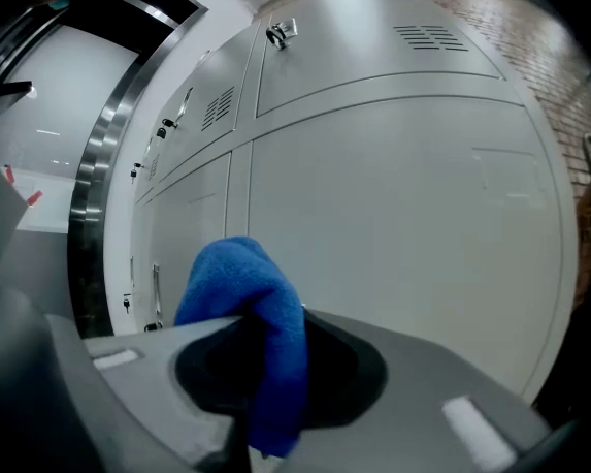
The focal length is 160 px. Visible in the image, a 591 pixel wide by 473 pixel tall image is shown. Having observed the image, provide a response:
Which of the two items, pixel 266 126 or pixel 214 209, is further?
pixel 214 209

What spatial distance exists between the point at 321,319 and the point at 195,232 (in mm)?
176

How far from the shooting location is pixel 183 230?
19.0 centimetres

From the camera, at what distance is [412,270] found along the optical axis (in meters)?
0.082

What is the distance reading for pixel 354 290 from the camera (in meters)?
0.096

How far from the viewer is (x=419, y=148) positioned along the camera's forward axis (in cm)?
8.0

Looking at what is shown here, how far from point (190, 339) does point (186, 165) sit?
0.844 feet

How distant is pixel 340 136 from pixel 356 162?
0.084ft

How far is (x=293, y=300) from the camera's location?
0.087m

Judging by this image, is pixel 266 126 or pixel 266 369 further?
pixel 266 126

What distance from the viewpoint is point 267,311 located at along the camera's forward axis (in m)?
0.081

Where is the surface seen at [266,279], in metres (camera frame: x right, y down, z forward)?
(-0.016, 0.024, 0.083)

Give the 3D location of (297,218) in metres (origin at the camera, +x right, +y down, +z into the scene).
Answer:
(0.002, -0.013, 0.116)

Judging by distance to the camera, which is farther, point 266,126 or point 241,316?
point 266,126

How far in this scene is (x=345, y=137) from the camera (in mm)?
102

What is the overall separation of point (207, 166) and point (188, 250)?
0.375 ft

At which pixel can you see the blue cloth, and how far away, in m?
(281,337), 0.080 m

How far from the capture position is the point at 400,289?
84 mm
